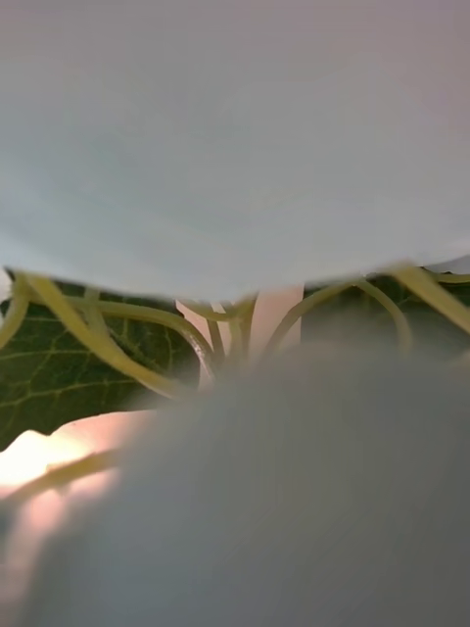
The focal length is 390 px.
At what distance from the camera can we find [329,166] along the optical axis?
97mm

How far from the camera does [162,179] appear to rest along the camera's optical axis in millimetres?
100

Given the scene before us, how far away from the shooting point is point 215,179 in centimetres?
10.0

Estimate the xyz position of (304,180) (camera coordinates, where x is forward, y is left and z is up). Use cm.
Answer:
(9.9, -1.8, 3.4)

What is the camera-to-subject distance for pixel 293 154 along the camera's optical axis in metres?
0.097

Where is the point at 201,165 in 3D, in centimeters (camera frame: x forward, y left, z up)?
(9.8, 0.8, 3.8)

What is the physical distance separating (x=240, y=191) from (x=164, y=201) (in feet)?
0.066

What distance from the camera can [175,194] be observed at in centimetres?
10.1

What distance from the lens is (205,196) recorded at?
10.1 cm

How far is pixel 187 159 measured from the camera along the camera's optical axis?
98 millimetres

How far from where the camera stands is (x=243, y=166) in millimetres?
98

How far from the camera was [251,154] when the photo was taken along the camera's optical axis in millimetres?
97

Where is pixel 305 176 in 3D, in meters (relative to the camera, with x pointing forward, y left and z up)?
(0.099, -0.019, 0.035)
